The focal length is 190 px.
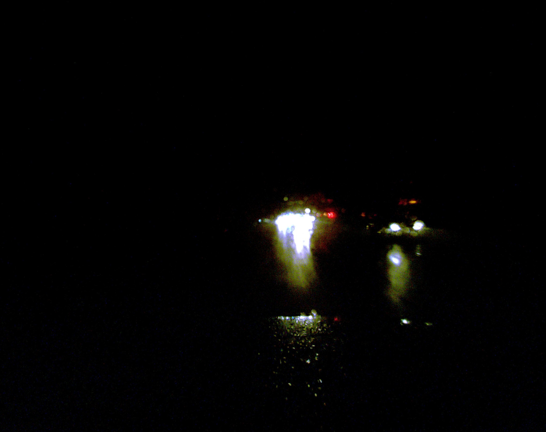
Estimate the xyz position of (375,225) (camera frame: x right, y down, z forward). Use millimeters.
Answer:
(6739, 509, 12772)

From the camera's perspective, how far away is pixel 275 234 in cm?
1845

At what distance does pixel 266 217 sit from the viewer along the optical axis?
7816 cm

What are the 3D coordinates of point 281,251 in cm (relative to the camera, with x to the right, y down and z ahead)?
(34, 157, 915)

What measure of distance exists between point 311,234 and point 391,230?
6.12 metres

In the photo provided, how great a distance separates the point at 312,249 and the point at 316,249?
221 mm

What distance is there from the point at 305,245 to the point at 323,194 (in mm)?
48773

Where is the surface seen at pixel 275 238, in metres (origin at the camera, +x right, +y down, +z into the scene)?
(0.09, 1.45, 13.83)

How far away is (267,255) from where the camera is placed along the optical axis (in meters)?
8.46

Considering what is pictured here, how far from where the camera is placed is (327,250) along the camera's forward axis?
9.05 metres

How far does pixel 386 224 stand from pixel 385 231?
1.72ft

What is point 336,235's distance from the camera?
15.3m

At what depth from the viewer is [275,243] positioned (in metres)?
11.9

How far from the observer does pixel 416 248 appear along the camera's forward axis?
8.90 m

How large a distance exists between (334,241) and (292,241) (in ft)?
8.50

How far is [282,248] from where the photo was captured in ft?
31.6

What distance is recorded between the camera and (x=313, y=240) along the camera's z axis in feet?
41.3
